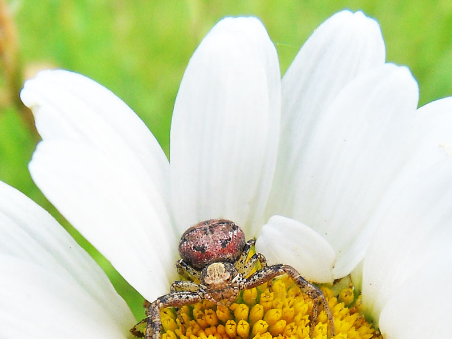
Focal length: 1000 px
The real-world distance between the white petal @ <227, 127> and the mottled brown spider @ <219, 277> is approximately 1.0cm.
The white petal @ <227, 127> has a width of 0.7cm.
